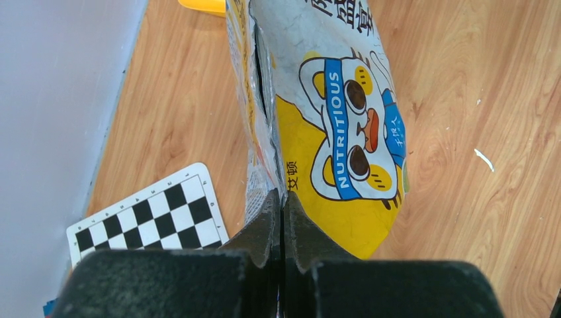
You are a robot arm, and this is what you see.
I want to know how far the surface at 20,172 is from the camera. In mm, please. 447 mm
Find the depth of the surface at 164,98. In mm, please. 500 mm
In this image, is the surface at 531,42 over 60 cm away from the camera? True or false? false
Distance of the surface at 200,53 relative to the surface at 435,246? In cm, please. 45.6 cm
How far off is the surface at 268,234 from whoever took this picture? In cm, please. 8.9 cm
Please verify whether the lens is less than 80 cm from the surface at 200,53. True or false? true
